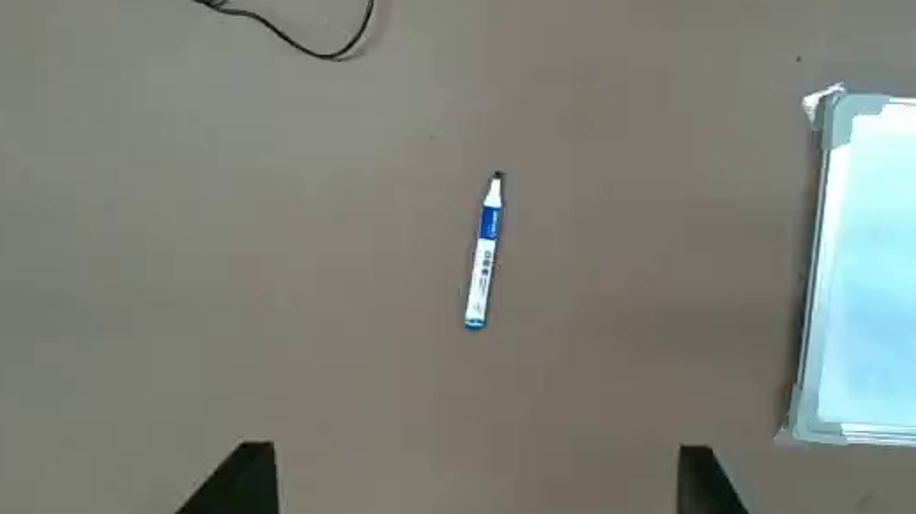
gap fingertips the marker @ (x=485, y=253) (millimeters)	425
